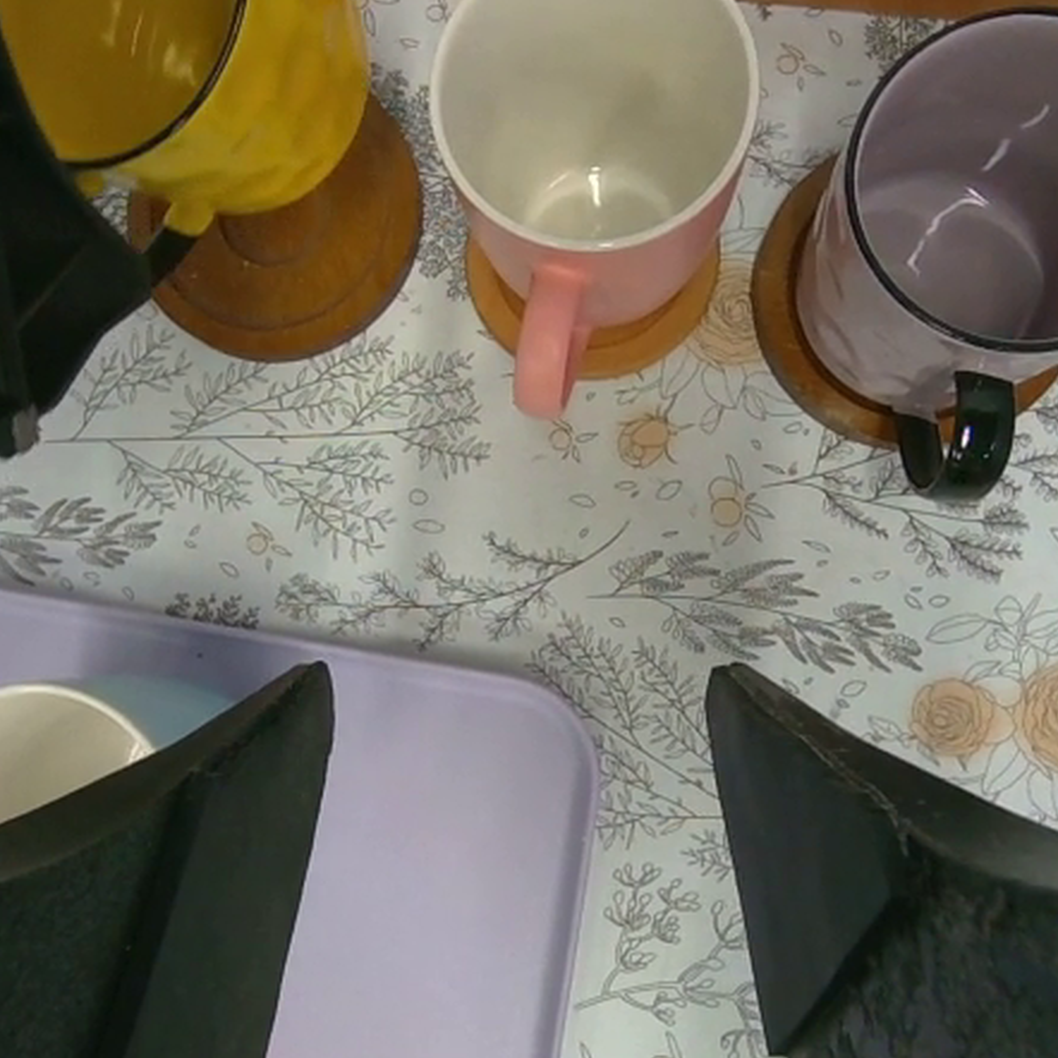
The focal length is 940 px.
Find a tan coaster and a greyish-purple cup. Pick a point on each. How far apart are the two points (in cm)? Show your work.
Tan coaster: pixel (283, 283), depth ≈ 33.9 cm
Greyish-purple cup: pixel (1018, 199), depth ≈ 29.8 cm
Difference in the image plane ≈ 24.6 cm
Depth difference = 33.9 - 29.8 = 4.1 cm
Total distance = √(difference in the image plane² + depth difference²) = √(24.6² + 4.1²) = 24.9 cm
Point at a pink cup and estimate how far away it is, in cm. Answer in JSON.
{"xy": [592, 106], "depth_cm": 29.5}
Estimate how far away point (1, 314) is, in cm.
18.6
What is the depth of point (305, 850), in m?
0.134
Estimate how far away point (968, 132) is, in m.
0.278
